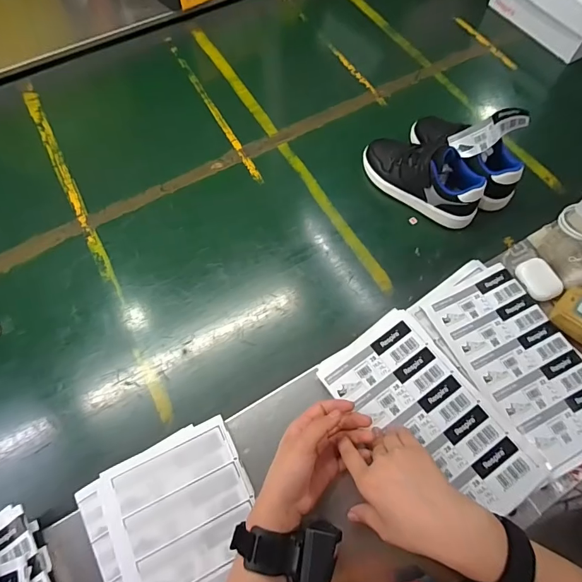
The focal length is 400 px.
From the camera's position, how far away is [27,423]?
507mm

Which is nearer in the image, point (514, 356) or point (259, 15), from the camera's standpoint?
point (514, 356)

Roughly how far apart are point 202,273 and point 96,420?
237mm

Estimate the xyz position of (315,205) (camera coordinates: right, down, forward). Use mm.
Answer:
(39, -136, 634)

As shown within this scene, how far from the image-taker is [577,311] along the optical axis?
49.9 centimetres

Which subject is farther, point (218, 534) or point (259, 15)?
point (259, 15)

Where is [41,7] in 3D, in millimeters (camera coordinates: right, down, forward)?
(-702, -800, 1121)

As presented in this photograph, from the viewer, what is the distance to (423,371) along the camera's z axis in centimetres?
48.5

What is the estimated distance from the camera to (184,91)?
2.643 feet

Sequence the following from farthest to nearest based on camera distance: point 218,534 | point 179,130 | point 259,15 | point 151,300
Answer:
1. point 259,15
2. point 179,130
3. point 151,300
4. point 218,534

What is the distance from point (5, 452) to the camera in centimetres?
48.8

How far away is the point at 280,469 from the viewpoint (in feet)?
1.307

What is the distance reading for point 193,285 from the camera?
1.893ft

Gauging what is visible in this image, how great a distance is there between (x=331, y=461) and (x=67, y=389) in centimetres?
35.3

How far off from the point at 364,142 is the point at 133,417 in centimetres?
56.6

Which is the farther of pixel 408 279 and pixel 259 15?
pixel 259 15

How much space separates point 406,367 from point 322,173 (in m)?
0.355

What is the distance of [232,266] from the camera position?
0.591 metres

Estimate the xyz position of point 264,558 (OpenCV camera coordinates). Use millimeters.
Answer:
(-25, 251, 373)

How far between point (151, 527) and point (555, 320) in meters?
0.541

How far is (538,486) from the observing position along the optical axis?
432 mm

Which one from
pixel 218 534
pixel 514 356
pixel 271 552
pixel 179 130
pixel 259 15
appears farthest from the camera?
pixel 259 15

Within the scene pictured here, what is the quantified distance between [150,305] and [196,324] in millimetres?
74
